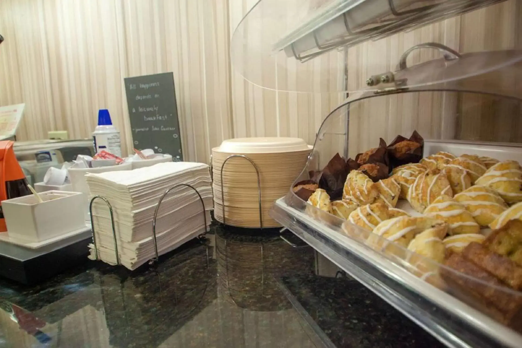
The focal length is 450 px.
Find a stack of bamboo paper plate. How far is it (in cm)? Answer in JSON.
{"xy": [244, 177], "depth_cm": 70.9}
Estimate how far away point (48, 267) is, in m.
0.611
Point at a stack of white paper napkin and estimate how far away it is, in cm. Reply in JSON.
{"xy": [142, 207], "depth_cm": 61.3}
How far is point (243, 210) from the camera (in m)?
0.726
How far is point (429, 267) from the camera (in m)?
0.391
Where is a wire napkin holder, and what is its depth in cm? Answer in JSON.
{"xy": [153, 222], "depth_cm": 62.8}
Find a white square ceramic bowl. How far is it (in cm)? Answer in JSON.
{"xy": [44, 215], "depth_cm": 63.3}
